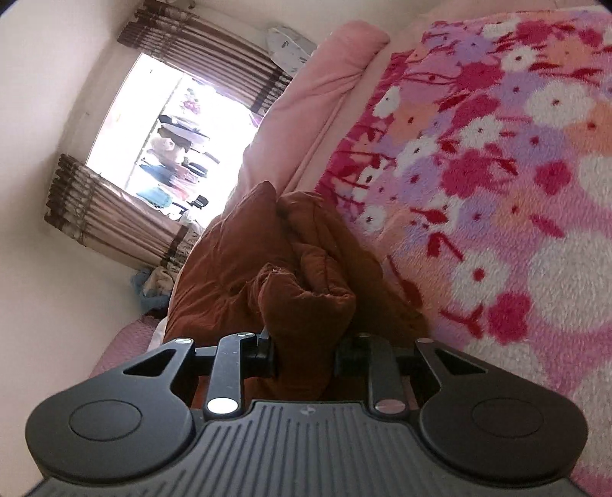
**Question:** Estimate depth: point x=64, y=269. (in centimetres) Round it.
**Answer:** The camera sees point x=64, y=269 at a depth of 196 centimetres.

**Question:** Identify the one closer to the camera: point x=83, y=194 or point x=325, y=411.
**Answer:** Of point x=83, y=194 and point x=325, y=411, nearest the camera position is point x=325, y=411.

**Question:** Point x=158, y=169: how much farther than point x=469, y=225? (in centimetres) Round it.
**Answer:** From the camera, point x=158, y=169 is more distant than point x=469, y=225 by 249 centimetres.

**Question:** depth check: point x=467, y=184 vs point x=302, y=323, which is farther
**Answer:** In terms of distance to the camera, between point x=467, y=184 and point x=302, y=323 the larger belongs to point x=467, y=184.

**Question:** Can you estimate how far point x=469, y=225 is from point x=64, y=269? (in centimetres) Round it.
**Answer:** Point x=64, y=269 and point x=469, y=225 sit about 301 centimetres from each other.

